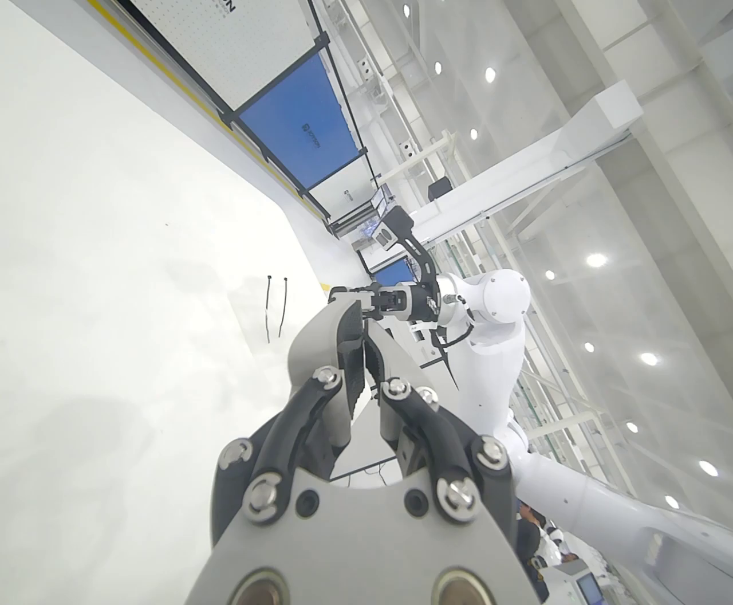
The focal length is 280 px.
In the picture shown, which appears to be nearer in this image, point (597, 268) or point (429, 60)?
point (597, 268)

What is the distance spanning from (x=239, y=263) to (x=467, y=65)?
185.53 inches

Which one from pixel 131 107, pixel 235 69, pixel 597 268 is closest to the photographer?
pixel 131 107

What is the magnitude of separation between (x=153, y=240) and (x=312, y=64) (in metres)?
2.363

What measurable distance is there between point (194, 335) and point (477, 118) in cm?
482.1

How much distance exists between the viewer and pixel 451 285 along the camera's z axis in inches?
12.99

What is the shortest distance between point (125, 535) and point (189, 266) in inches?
10.27

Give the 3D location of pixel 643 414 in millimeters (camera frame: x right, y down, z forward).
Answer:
(3773, 1267, 3299)

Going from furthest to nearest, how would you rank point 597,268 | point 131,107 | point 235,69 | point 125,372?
point 597,268 → point 235,69 → point 131,107 → point 125,372

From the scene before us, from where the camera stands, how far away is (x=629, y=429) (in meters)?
3.629

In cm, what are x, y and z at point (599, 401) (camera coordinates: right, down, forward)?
(378.0, 130.8, 401.9)

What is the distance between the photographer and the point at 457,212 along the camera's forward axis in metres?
3.091

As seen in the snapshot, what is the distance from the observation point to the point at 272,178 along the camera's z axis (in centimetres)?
256.2

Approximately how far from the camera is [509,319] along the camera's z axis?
32.7cm

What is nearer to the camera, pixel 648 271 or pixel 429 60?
pixel 648 271

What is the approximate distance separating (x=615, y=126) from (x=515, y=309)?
287.9 cm

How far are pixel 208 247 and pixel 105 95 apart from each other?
0.681 ft

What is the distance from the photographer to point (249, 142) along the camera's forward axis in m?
2.303

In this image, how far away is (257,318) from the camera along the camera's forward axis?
400mm

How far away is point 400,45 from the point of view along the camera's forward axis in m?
4.087

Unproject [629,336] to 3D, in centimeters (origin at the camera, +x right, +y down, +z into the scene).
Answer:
(330.8, 21.0, 310.8)

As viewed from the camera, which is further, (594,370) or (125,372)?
(594,370)

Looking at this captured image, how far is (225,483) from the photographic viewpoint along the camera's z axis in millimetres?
67
